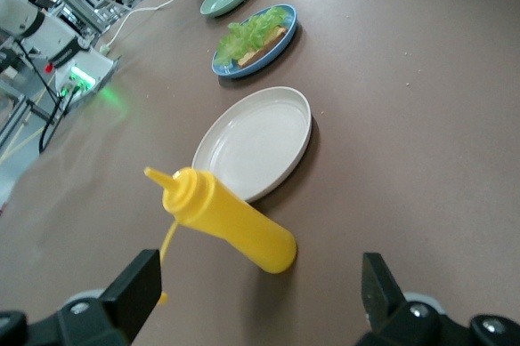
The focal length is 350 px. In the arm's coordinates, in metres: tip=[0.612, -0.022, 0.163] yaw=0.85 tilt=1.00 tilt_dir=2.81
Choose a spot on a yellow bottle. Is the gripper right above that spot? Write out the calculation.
Yellow bottle: pixel (197, 198)
Where the gripper would land: (380, 336)
Gap right in the image ≈ -0.081 m
Gap up in the image ≈ 0.077 m
Image right, in the arm's axes = (cos(yaw), sin(yaw)) = (cos(0.85), sin(0.85)) = (0.660, 0.751)
Image up, in the arm's axes = (-sin(yaw), cos(yaw)) = (-0.751, 0.660)
Move = gap right * image right + gap up * image up = -0.081 * (0.660, 0.751) + 0.077 * (-0.751, 0.660) = (-0.111, -0.010) m
Target = tip + move = (0.612, -0.022) + (-0.111, -0.010) = (0.501, -0.032) m
Distance to move = sqrt((-0.111)^2 + (-0.010)^2) = 0.111 m
Lined up (within 0.02 m)? 0.111 >= 0.02, so no
